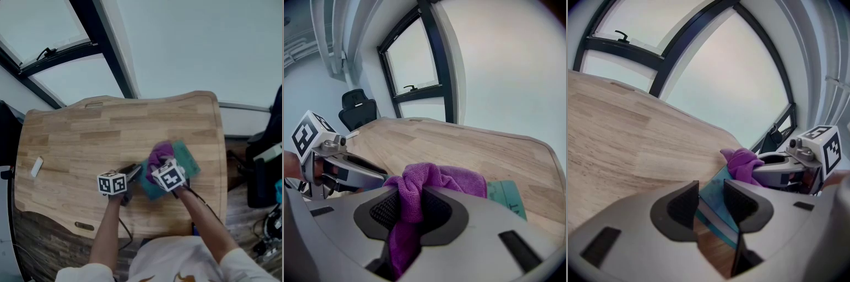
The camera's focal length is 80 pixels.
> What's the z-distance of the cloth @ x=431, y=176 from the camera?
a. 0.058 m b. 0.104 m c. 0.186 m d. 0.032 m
b.
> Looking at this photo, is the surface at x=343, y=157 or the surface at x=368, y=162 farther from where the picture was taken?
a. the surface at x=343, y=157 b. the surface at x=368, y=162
b.
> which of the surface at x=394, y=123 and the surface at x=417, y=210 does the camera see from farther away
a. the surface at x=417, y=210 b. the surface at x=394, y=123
b.
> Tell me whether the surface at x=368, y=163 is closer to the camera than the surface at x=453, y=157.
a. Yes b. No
a.
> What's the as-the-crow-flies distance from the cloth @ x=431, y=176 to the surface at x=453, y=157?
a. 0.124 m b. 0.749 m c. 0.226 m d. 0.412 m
a.
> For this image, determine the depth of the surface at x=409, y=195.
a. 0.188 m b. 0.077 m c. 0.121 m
b.
